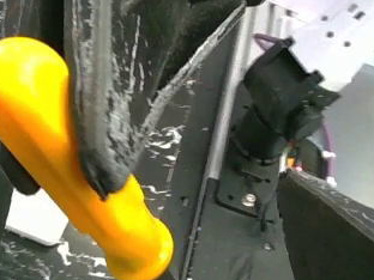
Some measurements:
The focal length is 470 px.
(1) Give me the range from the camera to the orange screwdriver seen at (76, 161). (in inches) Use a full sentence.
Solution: The distance from the camera to the orange screwdriver seen at (76, 161) is 3.5 inches.
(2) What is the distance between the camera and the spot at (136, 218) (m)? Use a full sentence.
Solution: The depth of the spot at (136, 218) is 0.111 meters.
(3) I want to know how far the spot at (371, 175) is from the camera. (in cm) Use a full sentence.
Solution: The depth of the spot at (371, 175) is 62.4 centimeters.
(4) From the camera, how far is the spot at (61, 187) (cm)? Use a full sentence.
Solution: The spot at (61, 187) sits 9.4 centimeters from the camera.
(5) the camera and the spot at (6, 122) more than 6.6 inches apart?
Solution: No.
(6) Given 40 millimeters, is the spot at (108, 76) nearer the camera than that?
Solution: No.
